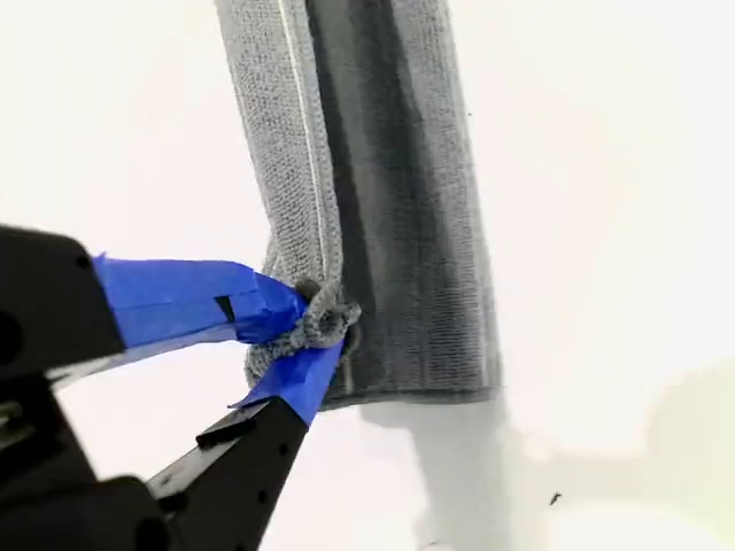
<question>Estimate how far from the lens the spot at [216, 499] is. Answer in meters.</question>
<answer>0.082 meters</answer>
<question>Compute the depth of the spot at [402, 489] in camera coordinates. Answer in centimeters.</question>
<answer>20.2 centimeters</answer>
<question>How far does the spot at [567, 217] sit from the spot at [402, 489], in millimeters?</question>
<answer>119 millimeters</answer>
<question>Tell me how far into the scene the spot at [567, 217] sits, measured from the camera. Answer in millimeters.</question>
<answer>167 millimeters</answer>
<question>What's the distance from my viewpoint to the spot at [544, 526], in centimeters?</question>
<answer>18.0 centimeters</answer>
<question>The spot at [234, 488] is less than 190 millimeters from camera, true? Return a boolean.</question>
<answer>True</answer>
